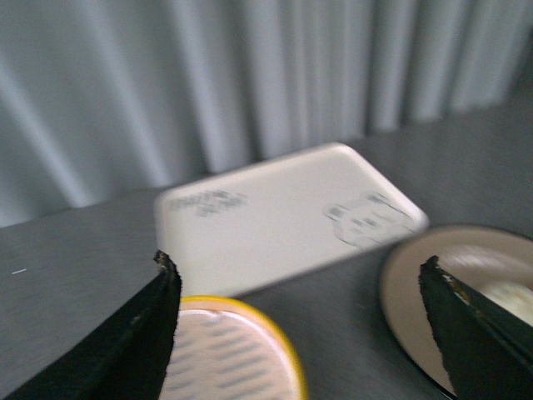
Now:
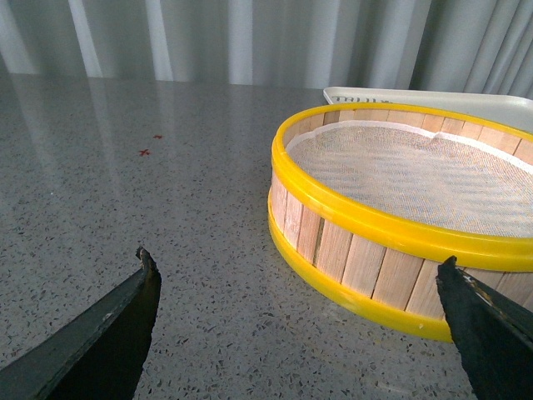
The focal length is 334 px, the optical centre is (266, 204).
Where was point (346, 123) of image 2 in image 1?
hidden
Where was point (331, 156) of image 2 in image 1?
hidden
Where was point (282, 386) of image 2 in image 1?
out of view
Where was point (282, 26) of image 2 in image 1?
[100, 137]
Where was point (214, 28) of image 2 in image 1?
[27, 157]
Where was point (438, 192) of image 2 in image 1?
out of view
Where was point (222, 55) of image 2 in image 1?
[49, 177]
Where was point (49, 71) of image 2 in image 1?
out of view
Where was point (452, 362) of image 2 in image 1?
out of view
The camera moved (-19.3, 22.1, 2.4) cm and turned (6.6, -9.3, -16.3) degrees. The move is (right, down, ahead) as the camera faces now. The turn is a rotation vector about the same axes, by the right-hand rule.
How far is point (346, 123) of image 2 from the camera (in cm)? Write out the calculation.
Match in image 1: hidden, so can't triangulate
Estimated depth ≈ 32.9 cm
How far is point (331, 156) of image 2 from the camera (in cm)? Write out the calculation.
Match in image 1: hidden, so can't triangulate
Estimated depth ≈ 31.0 cm
